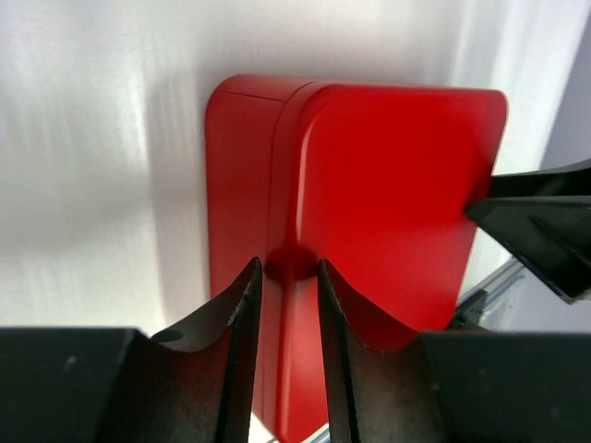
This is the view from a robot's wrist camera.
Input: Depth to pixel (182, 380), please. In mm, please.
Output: 49
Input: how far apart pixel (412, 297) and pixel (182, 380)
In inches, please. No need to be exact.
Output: 8
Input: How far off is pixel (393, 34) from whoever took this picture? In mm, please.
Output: 228
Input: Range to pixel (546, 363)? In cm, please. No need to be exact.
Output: 3
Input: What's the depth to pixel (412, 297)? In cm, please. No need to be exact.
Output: 22
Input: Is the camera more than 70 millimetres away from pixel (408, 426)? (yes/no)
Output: no
